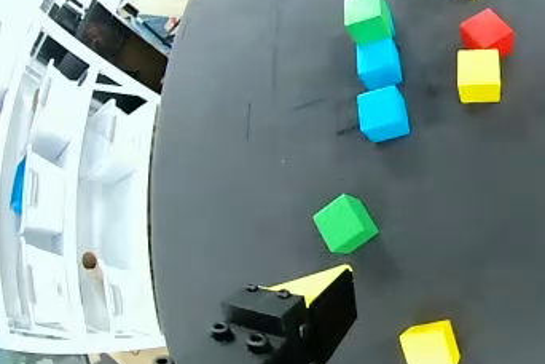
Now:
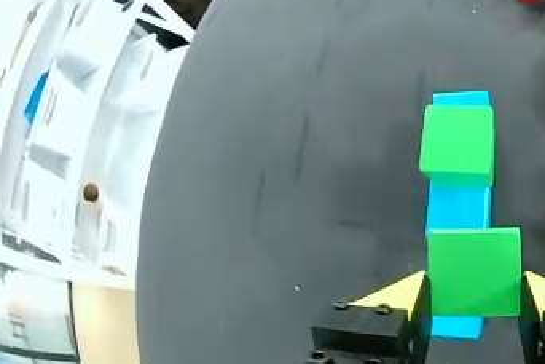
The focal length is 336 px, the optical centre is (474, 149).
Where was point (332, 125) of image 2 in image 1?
[292, 54]
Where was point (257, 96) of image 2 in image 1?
[236, 61]
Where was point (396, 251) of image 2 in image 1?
[346, 108]
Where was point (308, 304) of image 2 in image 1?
[293, 169]
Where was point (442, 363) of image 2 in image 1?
[390, 171]
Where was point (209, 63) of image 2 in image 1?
[191, 59]
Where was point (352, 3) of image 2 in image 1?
out of view
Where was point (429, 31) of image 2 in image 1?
out of view
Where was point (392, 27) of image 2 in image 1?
out of view
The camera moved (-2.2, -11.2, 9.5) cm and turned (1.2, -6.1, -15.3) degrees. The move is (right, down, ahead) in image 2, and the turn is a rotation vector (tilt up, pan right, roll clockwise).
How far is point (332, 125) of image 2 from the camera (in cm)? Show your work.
In image 1: (292, 54)
Lens distortion: too large to triangulate
Estimated depth ≈ 21.7 cm
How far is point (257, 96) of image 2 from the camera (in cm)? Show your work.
In image 1: (236, 61)
Lens distortion: too large to triangulate
Estimated depth ≈ 23.3 cm
